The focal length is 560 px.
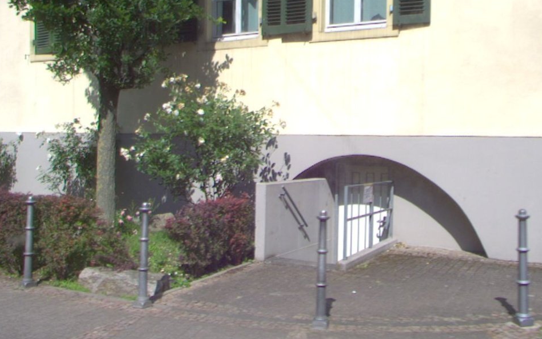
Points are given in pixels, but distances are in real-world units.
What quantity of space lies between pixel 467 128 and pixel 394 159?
1.04m

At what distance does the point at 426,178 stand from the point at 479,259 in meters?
1.20

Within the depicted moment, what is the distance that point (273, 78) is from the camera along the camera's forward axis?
27.7 ft

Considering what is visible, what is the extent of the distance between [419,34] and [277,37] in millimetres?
2185

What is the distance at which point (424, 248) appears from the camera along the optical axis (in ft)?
25.4

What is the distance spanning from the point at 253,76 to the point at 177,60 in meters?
1.54

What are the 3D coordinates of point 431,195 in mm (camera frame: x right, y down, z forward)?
(2245, 350, 7734)

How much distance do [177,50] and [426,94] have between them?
4.24 m

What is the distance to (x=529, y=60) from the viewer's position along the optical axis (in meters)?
6.66

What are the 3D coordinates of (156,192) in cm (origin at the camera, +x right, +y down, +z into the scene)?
(-193, 38, 970)

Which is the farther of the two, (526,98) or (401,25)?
(401,25)

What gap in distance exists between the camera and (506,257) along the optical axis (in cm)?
687

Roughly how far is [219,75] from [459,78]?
3762 mm

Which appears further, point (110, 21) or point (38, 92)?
point (38, 92)

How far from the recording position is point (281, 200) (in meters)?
7.19

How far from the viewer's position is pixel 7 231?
250 inches

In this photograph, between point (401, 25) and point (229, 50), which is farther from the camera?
point (229, 50)

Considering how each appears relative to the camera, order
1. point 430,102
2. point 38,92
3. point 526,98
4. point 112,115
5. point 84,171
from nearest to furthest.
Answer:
point 526,98, point 430,102, point 112,115, point 84,171, point 38,92

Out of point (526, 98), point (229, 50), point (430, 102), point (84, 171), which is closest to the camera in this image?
point (526, 98)

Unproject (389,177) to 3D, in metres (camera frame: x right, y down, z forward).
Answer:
(1.77, 0.11, 8.27)

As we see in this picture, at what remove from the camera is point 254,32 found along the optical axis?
8866 millimetres

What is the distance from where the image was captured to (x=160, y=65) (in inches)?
319

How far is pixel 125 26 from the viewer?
281 inches
